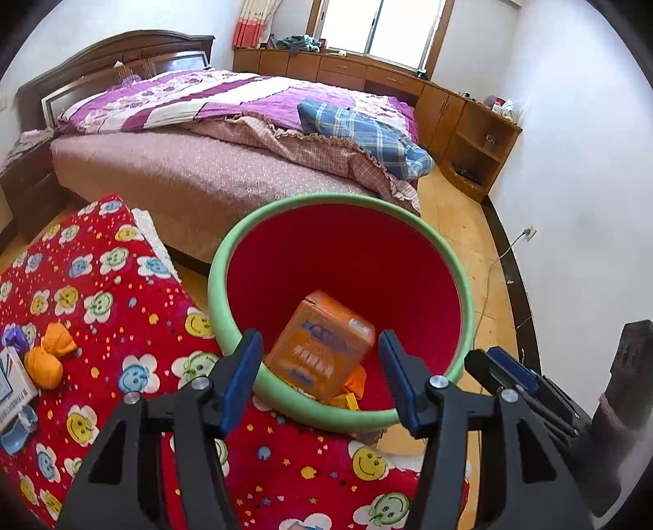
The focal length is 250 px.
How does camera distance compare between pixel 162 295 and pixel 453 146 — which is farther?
pixel 453 146

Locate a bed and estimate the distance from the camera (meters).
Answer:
(183, 171), 0.537 meters

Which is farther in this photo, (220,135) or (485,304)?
(485,304)

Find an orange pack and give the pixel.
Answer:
[322, 347]

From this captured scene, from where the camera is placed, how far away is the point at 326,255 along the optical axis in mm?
319

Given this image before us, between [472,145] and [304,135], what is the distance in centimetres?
189.7

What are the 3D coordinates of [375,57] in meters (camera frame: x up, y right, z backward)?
(2.518, 0.615, -2.137)

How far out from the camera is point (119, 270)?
18.3 centimetres

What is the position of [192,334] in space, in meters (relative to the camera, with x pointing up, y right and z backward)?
(-0.048, -0.097, -0.163)

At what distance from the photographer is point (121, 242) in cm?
20.6

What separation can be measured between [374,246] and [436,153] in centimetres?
239.5

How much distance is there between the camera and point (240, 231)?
21.1 cm

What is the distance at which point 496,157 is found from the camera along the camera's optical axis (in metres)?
1.552

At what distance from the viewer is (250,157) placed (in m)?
0.579

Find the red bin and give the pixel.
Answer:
[338,199]

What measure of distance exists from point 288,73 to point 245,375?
3111 mm

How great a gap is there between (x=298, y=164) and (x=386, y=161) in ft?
0.691

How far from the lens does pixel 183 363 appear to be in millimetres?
147

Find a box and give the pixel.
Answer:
[12,379]

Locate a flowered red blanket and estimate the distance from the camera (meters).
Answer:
(122, 285), 0.175 meters

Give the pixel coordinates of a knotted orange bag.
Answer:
(44, 362)

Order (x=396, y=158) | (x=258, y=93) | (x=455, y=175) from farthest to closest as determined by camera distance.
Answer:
(x=455, y=175), (x=258, y=93), (x=396, y=158)

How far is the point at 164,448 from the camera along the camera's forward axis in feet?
0.350
